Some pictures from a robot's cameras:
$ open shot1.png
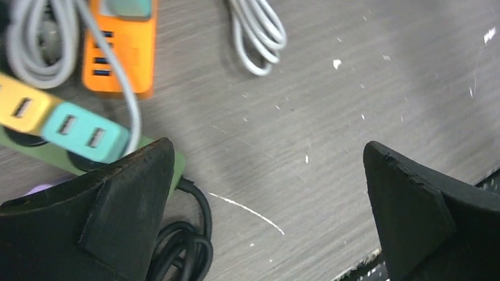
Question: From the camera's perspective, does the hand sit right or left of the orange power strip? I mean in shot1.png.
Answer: right

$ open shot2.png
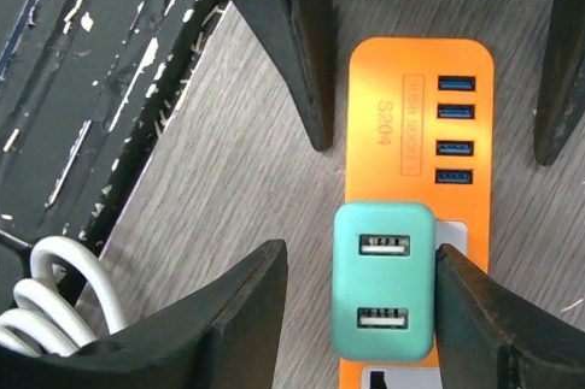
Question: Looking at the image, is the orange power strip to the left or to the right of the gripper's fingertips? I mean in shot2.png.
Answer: right

